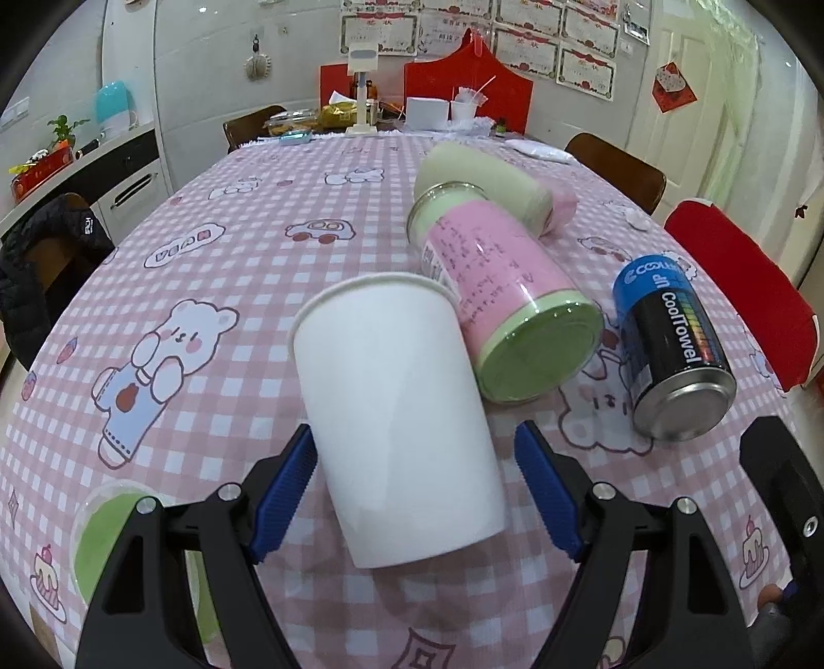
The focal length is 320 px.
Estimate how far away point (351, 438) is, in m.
0.089
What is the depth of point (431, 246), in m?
0.156
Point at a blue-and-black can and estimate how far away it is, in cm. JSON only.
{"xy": [682, 382], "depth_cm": 10.7}
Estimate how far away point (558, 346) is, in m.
0.127
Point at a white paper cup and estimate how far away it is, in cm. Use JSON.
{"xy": [384, 370], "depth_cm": 9.3}
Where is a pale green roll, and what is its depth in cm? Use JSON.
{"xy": [450, 161], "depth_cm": 22.2}
